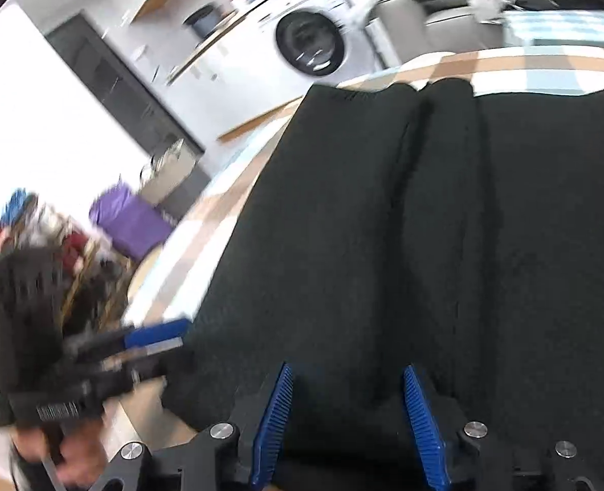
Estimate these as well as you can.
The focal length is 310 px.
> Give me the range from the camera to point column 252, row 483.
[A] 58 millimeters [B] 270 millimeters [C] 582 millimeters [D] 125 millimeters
A
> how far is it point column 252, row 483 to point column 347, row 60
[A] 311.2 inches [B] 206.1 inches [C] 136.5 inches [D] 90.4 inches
D
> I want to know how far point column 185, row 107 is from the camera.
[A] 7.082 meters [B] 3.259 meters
B
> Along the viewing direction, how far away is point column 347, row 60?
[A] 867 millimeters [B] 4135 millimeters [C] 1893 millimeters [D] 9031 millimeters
C
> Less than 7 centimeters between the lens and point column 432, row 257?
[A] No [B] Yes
A
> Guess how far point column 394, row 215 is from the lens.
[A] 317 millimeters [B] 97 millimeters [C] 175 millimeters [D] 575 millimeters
C
